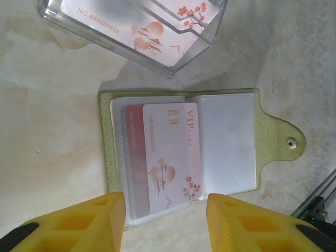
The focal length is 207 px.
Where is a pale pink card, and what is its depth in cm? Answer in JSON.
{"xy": [170, 157], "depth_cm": 16.9}
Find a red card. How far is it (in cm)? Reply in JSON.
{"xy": [133, 157], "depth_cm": 15.1}
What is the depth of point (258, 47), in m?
0.272
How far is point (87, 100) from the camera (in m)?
0.141
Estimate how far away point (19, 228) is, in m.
0.061
